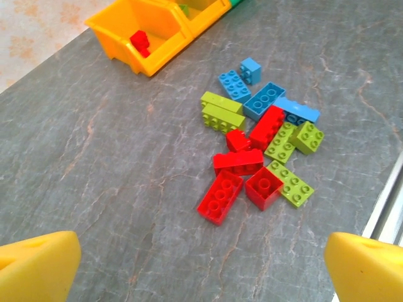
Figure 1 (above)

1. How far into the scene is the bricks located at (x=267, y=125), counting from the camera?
Close to 13.4 inches.
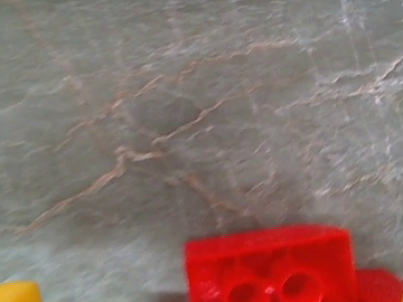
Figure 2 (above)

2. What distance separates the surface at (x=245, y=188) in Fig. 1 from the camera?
That's 11.8 inches.
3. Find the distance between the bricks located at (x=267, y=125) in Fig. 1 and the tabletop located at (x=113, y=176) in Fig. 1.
Best guess: 9.4 inches.
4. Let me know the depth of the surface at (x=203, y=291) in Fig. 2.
Roughly 4.9 inches.
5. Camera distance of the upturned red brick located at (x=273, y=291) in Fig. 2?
I'd estimate 5.0 inches.
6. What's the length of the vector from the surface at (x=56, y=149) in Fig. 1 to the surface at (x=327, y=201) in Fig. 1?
My estimate is 16.9 inches.
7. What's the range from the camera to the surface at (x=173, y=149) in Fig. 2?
It's 5.7 inches away.
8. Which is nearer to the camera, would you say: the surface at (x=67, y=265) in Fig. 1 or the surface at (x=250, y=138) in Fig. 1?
Looks like the surface at (x=67, y=265) in Fig. 1.
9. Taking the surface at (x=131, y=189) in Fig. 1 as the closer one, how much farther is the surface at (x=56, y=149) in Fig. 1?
by 2.6 inches
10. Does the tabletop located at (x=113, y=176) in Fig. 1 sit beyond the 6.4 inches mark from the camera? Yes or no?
Yes.
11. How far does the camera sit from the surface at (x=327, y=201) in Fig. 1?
12.0 inches, roughly.
